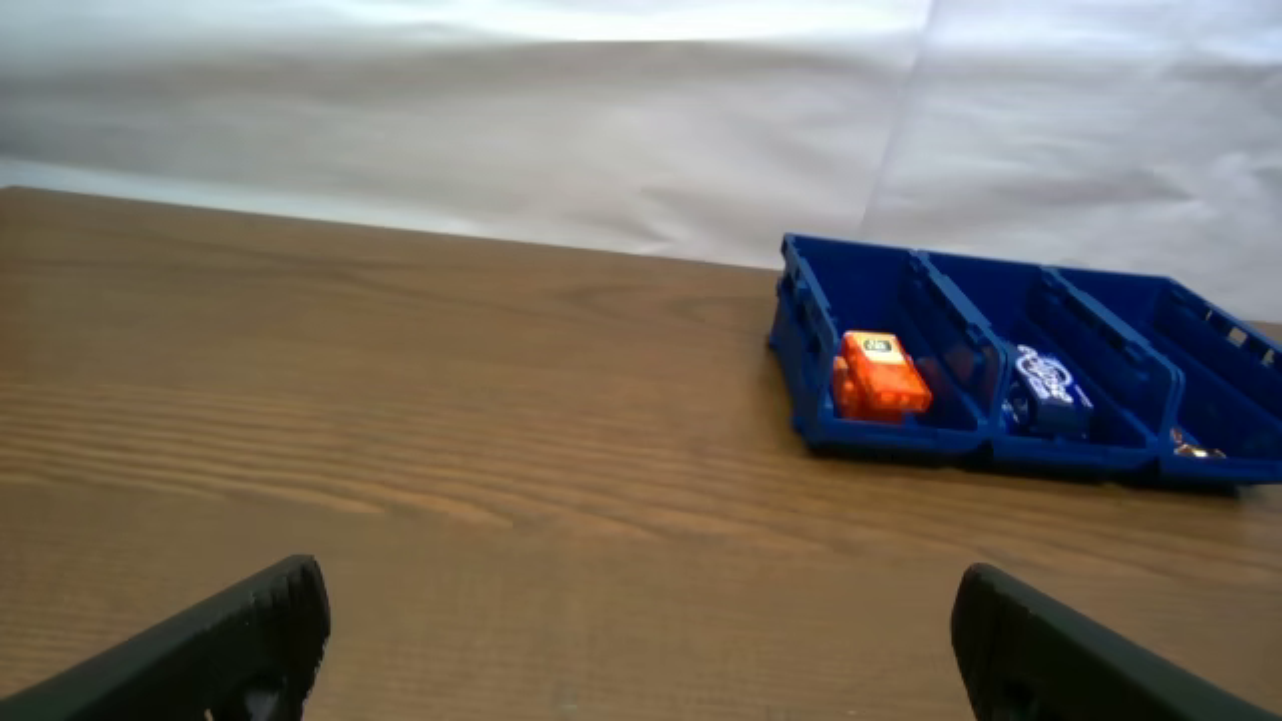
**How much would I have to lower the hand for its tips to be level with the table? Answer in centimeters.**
The tips are 16.0 cm up.

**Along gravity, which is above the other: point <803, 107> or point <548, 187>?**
Point <803, 107> is higher.

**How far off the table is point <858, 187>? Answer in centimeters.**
It's 8.8 cm up.

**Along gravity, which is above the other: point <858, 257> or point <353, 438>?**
Point <858, 257> is higher.

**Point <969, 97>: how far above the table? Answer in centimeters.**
Its height is 17.4 cm.

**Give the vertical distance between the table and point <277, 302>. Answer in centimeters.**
It's 0.0 cm up.

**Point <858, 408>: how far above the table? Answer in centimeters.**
Its height is 2.4 cm.

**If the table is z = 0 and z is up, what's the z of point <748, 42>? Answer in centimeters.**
Its height is 19.3 cm.

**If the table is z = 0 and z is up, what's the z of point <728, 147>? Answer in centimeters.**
Its height is 10.9 cm.

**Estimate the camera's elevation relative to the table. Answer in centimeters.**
It's 24.0 cm up.

